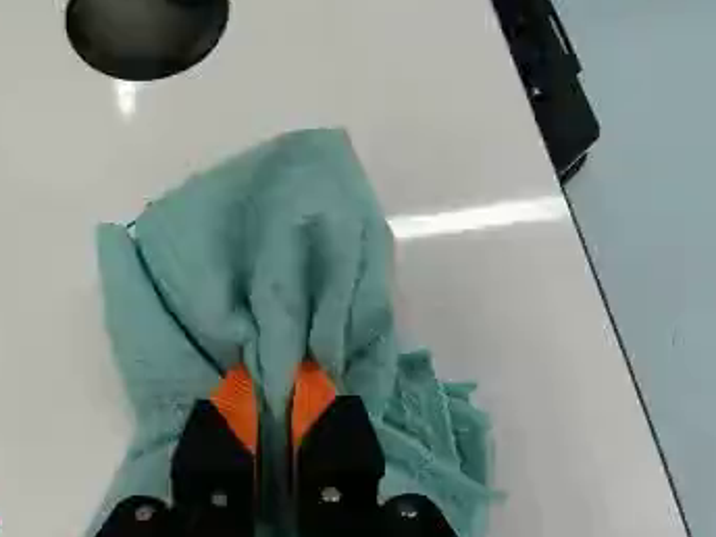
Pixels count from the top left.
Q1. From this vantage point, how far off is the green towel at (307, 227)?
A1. 16.3 cm

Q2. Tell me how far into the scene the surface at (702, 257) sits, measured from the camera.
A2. 117.9 cm

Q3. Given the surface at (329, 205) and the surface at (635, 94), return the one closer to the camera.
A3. the surface at (329, 205)

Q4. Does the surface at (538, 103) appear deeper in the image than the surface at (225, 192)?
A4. yes

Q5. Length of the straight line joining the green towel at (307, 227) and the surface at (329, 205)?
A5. 1.1 cm

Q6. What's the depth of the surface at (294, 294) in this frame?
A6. 15.6 cm

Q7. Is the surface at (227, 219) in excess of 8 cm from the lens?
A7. yes

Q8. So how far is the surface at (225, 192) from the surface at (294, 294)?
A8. 4.5 cm

